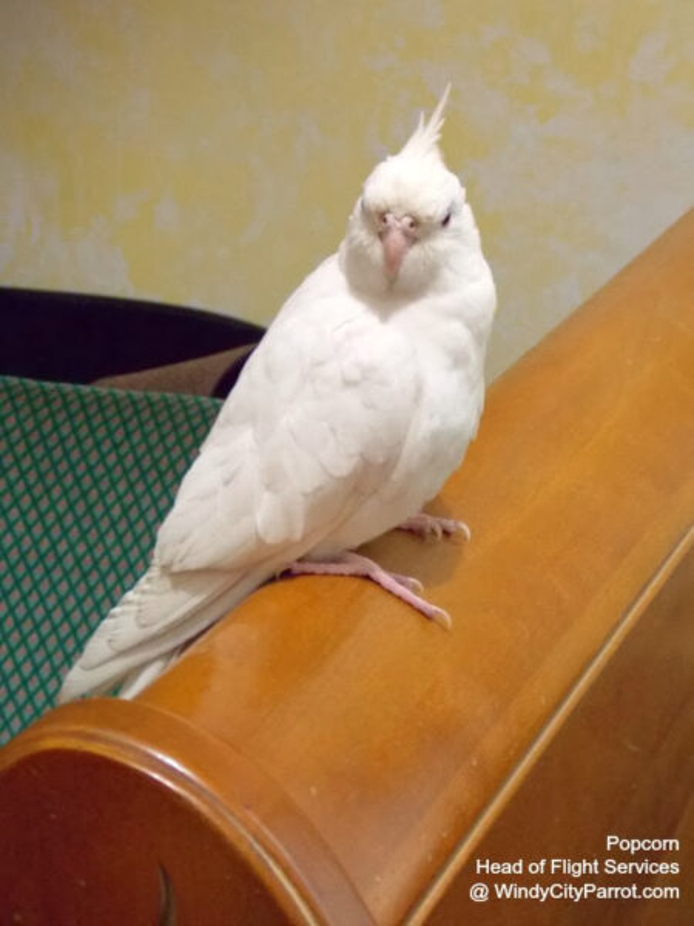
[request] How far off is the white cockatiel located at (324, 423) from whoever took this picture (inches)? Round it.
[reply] 21 inches
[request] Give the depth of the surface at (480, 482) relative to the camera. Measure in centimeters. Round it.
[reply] 54 centimeters
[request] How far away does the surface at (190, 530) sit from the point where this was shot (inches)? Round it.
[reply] 22 inches
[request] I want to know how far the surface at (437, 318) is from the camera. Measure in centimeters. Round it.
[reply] 55 centimeters
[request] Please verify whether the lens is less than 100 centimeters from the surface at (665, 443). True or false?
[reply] true
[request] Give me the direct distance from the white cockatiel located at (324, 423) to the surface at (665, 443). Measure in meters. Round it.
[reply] 0.12 meters
